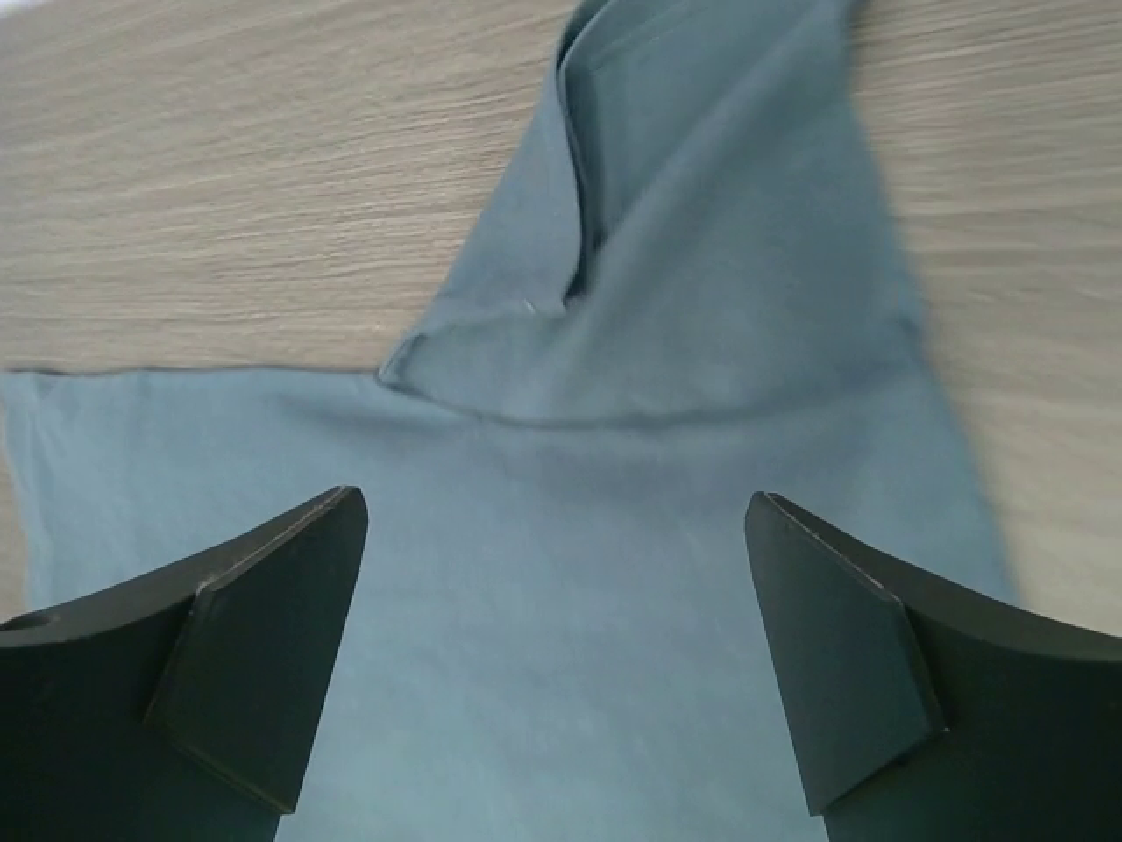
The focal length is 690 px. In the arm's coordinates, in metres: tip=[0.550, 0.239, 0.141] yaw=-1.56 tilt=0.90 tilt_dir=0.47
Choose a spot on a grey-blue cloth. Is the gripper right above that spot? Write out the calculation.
Grey-blue cloth: pixel (672, 328)
Going straight down, the gripper lands at: (707, 444)
Gap right in the image ≈ -0.014 m
Gap up in the image ≈ 0.041 m
Image right, in the arm's axes = (cos(yaw), sin(yaw)) = (cos(-1.56), sin(-1.56)) = (0.011, -1.000)
Image up, in the arm's axes = (-sin(yaw), cos(yaw)) = (1.000, 0.011)
Move = gap right * image right + gap up * image up = -0.014 * (0.011, -1.000) + 0.041 * (1.000, 0.011) = (0.041, 0.014) m
Goal = tip + move = (0.550, 0.239) + (0.041, 0.014) = (0.591, 0.253) m
Length of the move = sqrt(0.041^2 + 0.014^2) = 0.043 m
Lined up (within 0.02 m)? 0.043 >= 0.02, so no
